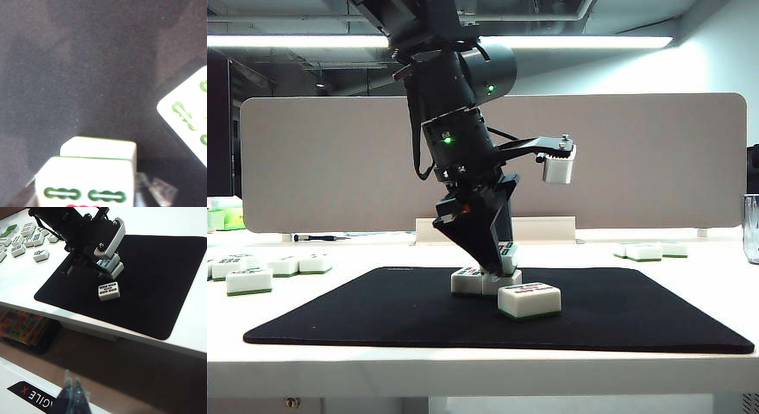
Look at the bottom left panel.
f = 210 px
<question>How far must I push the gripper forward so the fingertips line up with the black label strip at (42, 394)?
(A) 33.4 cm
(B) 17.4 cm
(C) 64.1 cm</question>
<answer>B</answer>
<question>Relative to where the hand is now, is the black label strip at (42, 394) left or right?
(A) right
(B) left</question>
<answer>B</answer>
